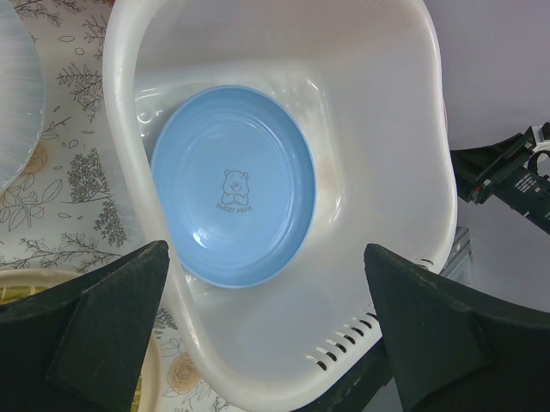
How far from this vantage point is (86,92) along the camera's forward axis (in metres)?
0.269

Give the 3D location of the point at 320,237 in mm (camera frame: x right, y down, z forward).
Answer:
(67, 37, 439)

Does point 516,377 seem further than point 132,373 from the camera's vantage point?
No

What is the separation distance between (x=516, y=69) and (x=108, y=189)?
697 mm

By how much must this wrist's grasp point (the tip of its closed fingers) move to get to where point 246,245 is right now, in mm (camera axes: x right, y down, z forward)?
(-22, 21, 211)

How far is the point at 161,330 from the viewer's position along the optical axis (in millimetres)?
313

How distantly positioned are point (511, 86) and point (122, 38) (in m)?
0.703

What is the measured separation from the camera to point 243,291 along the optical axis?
0.371 metres

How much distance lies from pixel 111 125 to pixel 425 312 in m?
0.145

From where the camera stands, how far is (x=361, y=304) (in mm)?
319

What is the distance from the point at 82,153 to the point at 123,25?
0.498 feet

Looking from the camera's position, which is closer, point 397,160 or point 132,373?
point 132,373

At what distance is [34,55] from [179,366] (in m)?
0.283

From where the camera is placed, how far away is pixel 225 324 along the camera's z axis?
0.313m

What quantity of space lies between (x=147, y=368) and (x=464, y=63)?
736 mm

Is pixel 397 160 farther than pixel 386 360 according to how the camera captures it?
No

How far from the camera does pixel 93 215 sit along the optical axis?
273 mm

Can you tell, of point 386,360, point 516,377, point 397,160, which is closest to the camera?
point 516,377

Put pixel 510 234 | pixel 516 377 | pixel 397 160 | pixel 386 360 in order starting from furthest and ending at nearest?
pixel 510 234, pixel 386 360, pixel 397 160, pixel 516 377

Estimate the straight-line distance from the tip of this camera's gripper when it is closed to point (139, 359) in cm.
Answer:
6.4

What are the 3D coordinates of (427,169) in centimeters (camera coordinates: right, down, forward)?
(18.3, -4.6, 38.6)

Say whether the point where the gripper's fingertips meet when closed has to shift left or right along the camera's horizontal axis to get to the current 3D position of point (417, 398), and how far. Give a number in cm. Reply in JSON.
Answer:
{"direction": "right", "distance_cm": 4.5}

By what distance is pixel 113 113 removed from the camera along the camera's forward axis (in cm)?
15.0

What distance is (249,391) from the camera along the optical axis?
20.0cm

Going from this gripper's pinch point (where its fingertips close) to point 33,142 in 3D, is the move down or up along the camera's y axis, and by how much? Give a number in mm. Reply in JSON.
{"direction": "up", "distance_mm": 60}

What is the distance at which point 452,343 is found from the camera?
0.079m

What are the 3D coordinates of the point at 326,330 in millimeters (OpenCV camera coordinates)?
(50, 104, 288)
